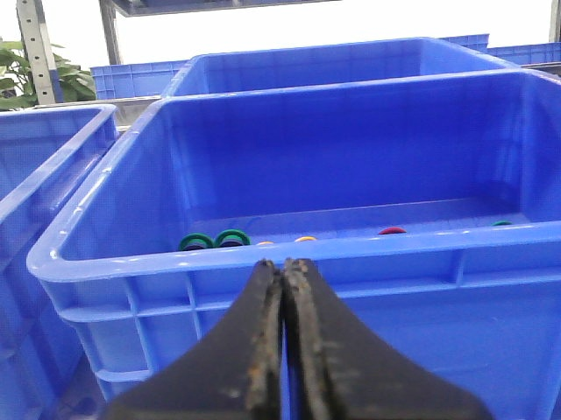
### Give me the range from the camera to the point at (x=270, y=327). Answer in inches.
approx. 3.3 inches

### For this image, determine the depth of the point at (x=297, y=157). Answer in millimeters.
approx. 511 millimeters

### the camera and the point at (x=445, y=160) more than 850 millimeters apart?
no

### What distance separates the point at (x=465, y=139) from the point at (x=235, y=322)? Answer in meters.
approx. 0.493 meters

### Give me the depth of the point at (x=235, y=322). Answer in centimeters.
approx. 8.3 centimeters

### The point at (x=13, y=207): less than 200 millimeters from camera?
no

